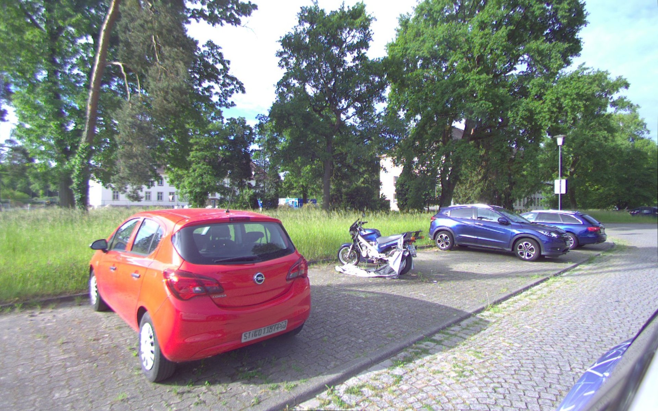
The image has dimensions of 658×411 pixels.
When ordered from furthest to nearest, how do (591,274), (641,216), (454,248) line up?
(641,216)
(454,248)
(591,274)

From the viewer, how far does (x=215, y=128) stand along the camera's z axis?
49.2m

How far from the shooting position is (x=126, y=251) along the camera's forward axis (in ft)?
12.7

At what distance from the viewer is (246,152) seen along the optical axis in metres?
51.6

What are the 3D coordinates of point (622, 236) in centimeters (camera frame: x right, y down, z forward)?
(1593, 177, 1817)

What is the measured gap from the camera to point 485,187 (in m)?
46.9

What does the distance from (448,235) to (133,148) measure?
17577 mm

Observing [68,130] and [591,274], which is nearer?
[591,274]

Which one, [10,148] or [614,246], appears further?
[10,148]

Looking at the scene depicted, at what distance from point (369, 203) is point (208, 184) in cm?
2330

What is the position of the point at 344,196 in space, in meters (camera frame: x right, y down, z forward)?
(2.19, -0.59, 37.08)

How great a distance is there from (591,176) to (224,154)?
55.6 meters

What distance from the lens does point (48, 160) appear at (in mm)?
24447

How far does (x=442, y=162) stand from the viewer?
2972 centimetres

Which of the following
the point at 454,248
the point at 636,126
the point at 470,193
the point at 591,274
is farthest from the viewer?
the point at 636,126

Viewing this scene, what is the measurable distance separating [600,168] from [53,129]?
6617cm

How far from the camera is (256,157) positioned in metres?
55.5

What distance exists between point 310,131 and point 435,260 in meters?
15.9

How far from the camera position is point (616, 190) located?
211 ft

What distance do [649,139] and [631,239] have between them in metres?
69.6

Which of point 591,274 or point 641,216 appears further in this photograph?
point 641,216

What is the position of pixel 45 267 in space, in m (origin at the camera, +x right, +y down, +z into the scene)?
(-4.54, 1.03, 5.52)

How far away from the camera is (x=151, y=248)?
341 cm
